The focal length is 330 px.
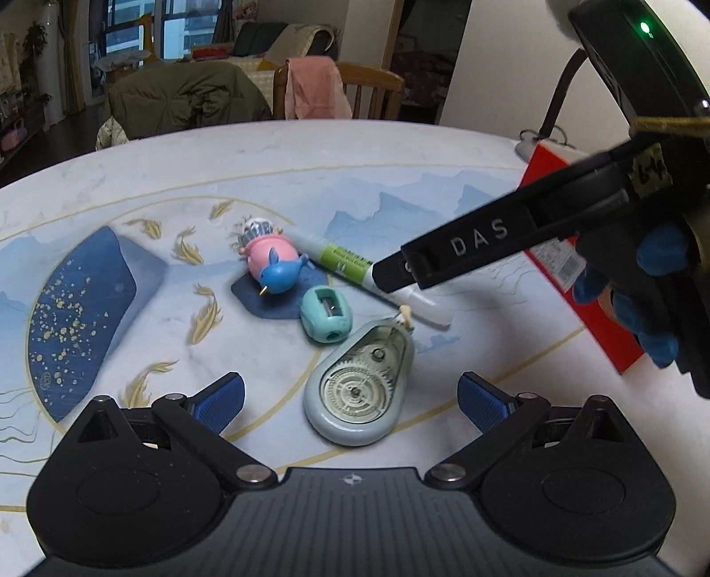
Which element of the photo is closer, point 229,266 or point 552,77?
point 229,266

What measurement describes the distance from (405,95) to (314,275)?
133.58 inches

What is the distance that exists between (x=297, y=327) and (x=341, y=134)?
14.29 inches

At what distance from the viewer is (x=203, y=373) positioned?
177mm

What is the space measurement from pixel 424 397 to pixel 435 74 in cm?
395.5

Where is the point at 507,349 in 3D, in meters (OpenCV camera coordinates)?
(0.115, 0.039, 0.224)

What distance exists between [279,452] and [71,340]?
16.6cm

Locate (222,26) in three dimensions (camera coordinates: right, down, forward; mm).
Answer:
(-1684, -3518, 3029)

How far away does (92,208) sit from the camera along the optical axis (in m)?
0.267

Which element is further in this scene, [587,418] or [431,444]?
[431,444]

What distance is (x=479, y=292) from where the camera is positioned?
0.856 feet

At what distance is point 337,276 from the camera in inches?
9.74

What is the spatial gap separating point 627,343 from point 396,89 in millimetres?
1073

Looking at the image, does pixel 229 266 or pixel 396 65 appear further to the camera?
pixel 396 65

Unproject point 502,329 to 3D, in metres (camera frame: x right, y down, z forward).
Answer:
(0.117, 0.026, 0.237)

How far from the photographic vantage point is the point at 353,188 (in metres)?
0.344

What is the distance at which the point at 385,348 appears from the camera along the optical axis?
7.57 inches

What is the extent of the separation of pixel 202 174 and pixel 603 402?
389 millimetres

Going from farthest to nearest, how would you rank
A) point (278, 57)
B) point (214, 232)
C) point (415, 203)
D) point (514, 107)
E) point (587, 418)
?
point (278, 57)
point (514, 107)
point (415, 203)
point (214, 232)
point (587, 418)

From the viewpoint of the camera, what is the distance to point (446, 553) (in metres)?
0.038

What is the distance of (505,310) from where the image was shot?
0.252m

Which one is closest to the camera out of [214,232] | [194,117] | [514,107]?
[214,232]

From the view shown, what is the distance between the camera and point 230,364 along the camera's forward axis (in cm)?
18.5
